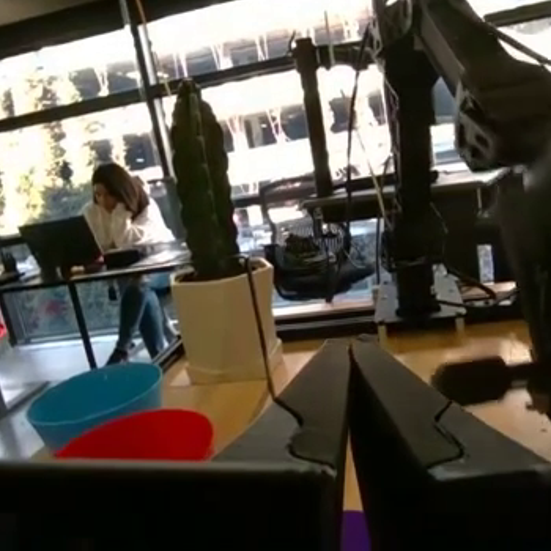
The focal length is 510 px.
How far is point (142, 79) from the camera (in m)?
3.183
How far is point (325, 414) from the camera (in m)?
0.070
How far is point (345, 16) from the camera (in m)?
3.028
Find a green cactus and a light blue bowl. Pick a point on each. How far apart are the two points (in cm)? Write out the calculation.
Green cactus: pixel (195, 133), depth ≈ 58.8 cm
Light blue bowl: pixel (112, 392), depth ≈ 50.0 cm
Difference in the image plane ≈ 28.7 cm
Depth difference = 58.8 - 50.0 = 8.8 cm
Straight-line distance = √(difference in the image plane² + depth difference²) = √(28.7² + 8.8²) = 30.0 cm
